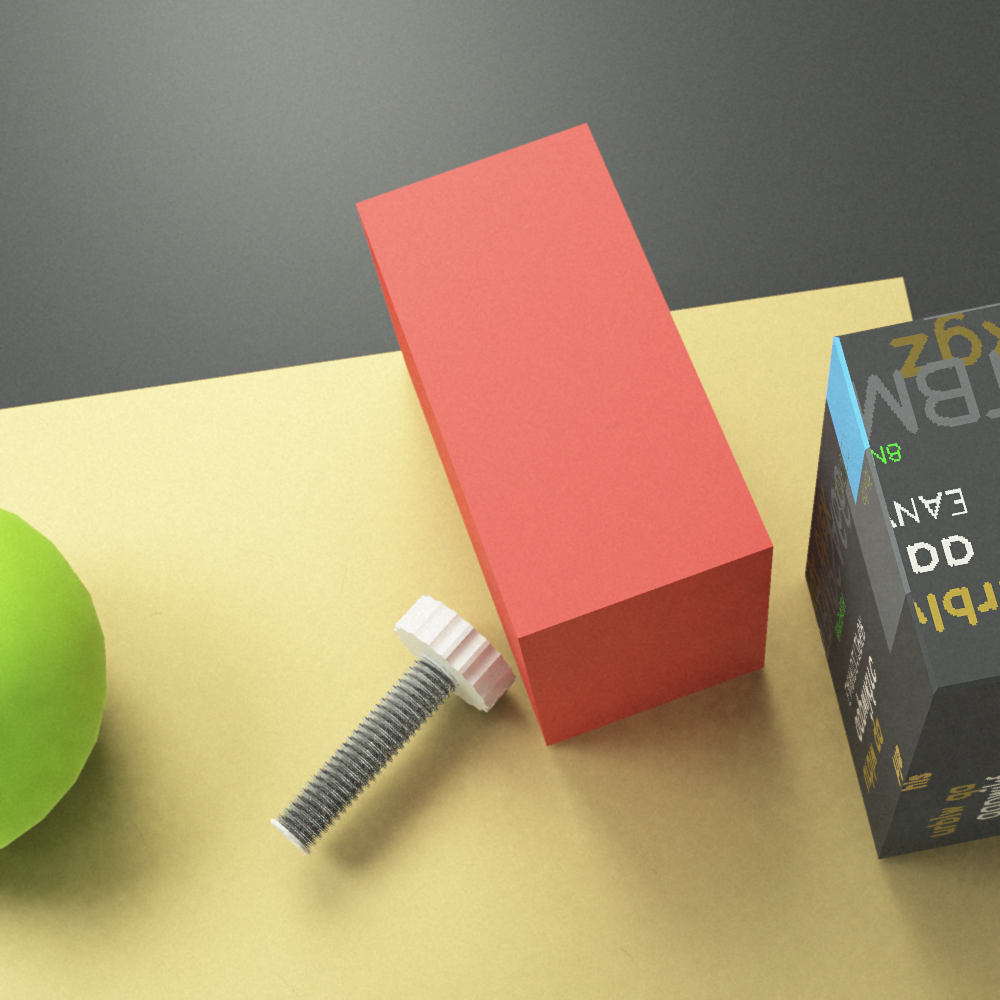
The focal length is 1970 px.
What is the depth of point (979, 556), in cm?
33.4
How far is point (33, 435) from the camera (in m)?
0.498
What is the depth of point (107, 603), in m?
0.478
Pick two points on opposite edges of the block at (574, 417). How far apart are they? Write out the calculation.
True span ≈ 12.9 cm
Endpoints: (480, 160), (678, 697)
Apparent span = √((678 - 480)² + (697 - 160)²) = 572 px
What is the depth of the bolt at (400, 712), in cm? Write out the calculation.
True span ≈ 6.1 cm
Endpoints: (286, 837), (476, 630)
Apparent span = √((476 - 286)² + (837 - 630)²) = 281 px
Distance from the camera = focal length · true span / apparent span = 1970 · 6.1 / 281 = 42.8 cm
